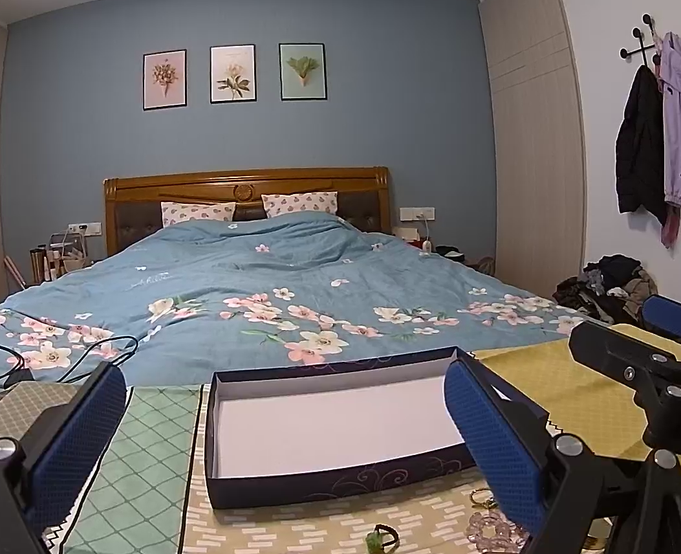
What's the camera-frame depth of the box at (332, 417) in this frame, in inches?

15.5 inches

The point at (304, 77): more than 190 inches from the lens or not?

no

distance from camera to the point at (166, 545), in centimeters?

20.6 centimeters

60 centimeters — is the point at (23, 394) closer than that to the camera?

yes

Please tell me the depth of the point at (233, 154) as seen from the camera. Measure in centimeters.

235.5 centimeters

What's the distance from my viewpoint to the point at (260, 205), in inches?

90.9 inches

